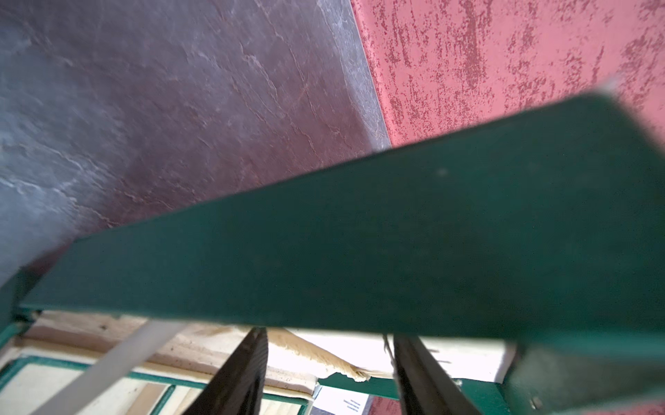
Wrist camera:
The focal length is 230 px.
1. Quick check: how far is the surface at (97,131) from the surface at (114,188)?
3.1 cm
2. how far away is the surface at (79,143) from the camera in this shot
12.8 cm
3. Is the surface at (107,107) or is the surface at (361,127) the farther one from the camera?
the surface at (361,127)
4. Now determine: the surface at (510,88) or the surface at (97,131), which is farther from the camera?
the surface at (510,88)
